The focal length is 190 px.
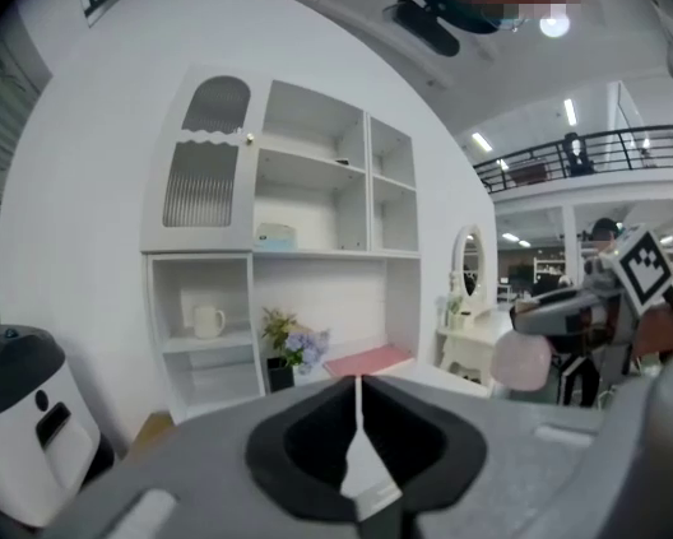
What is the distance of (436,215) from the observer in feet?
4.11

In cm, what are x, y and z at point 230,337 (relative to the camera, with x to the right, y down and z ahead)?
(-31.5, 19.4, 50.8)

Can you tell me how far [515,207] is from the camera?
99.93 inches

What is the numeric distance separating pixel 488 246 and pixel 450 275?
0.91 meters

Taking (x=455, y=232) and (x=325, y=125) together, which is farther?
(x=455, y=232)

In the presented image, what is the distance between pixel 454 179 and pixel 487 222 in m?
0.76

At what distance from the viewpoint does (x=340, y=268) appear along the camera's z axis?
91.2 centimetres

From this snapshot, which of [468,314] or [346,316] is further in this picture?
[468,314]

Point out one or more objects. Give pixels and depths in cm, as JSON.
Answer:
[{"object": "bottle", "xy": [521, 361], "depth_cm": 14.2}]

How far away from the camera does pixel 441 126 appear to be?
1.39 m

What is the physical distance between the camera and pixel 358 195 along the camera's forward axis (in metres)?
0.73

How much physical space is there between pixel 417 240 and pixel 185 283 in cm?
94.9

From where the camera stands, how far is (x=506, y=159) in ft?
9.01

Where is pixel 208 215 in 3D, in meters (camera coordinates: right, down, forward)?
(-0.333, -0.142, 0.447)

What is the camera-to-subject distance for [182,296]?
0.59m

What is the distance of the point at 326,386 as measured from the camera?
0.09 m

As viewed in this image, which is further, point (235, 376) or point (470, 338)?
point (470, 338)

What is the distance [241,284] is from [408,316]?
2.494 ft
